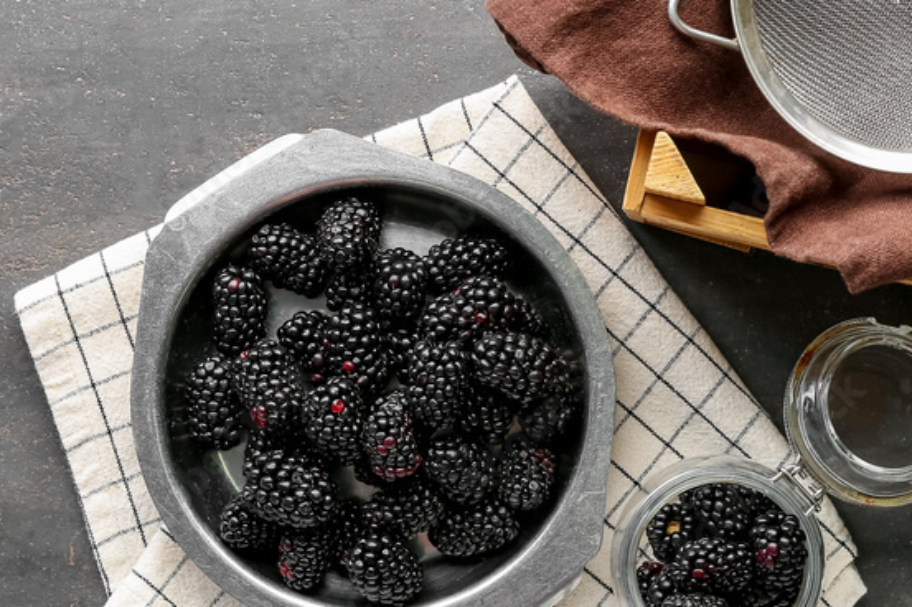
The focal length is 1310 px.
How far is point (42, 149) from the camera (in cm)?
45.3
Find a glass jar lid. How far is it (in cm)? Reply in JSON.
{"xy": [878, 411], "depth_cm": 43.9}
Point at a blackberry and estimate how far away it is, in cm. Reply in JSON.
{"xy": [477, 312], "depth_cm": 40.0}
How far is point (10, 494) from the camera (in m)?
0.450
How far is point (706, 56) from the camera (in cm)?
39.2
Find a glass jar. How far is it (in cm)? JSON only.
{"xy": [838, 449], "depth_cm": 43.1}
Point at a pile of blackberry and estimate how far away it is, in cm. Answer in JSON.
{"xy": [378, 403], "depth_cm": 39.2}
